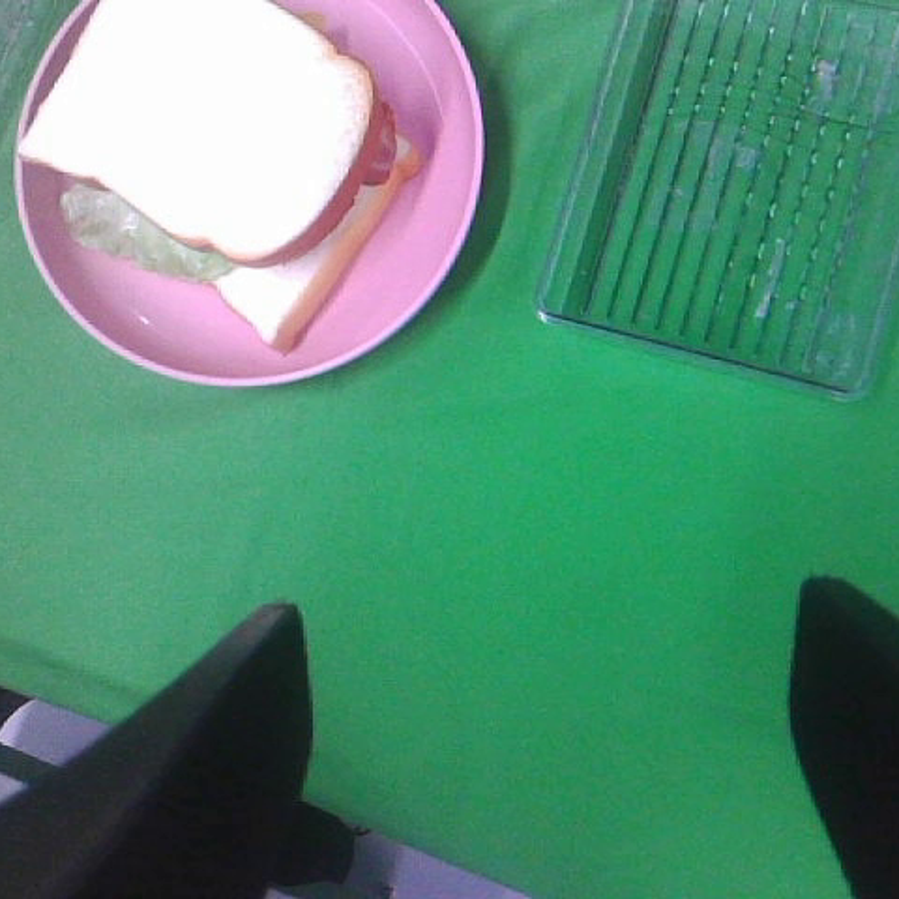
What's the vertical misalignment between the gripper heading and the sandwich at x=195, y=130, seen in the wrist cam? 4.3 centimetres up
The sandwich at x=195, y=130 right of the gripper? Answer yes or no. No
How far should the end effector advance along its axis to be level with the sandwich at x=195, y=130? Around 31.8 centimetres
